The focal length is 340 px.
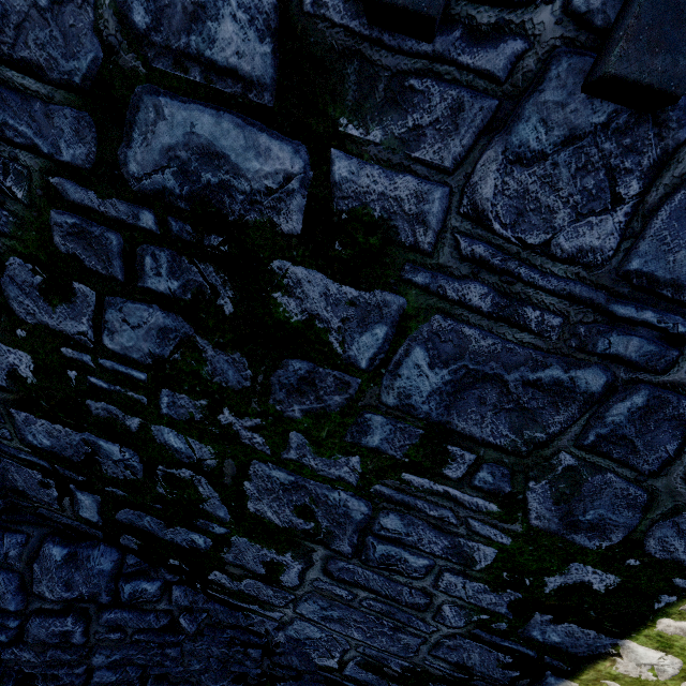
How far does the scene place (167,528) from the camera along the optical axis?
11.3ft

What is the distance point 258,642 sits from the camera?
3973 millimetres

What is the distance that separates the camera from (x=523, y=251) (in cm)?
182

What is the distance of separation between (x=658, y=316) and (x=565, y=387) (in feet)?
1.93

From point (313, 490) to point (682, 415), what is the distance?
8.29 ft

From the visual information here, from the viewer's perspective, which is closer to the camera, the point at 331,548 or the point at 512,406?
the point at 512,406

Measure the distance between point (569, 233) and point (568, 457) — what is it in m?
1.47

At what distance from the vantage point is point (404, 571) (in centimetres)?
306

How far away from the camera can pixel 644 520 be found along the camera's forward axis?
93.7 inches

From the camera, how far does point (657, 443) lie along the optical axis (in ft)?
6.98

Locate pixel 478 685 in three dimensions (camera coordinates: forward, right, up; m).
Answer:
(3.59, 1.42, -3.59)

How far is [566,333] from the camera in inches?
77.1

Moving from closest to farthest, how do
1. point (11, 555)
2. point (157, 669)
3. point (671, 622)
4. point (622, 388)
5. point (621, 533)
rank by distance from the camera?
point (622, 388) < point (621, 533) < point (671, 622) < point (11, 555) < point (157, 669)

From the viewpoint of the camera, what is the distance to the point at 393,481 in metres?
2.65

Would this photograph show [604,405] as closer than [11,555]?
Yes

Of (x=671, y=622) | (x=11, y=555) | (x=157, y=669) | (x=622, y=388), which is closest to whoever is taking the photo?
(x=622, y=388)

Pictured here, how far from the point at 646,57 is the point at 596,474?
89.3 inches

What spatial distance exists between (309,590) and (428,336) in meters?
2.98

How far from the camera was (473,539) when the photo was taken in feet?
9.02

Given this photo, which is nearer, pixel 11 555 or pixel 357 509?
pixel 357 509

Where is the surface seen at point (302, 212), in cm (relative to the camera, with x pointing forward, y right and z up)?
(195, -23, 74)

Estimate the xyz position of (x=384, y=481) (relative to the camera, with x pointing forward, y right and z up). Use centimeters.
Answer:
(267, 32, -108)

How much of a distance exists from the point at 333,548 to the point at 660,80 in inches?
143
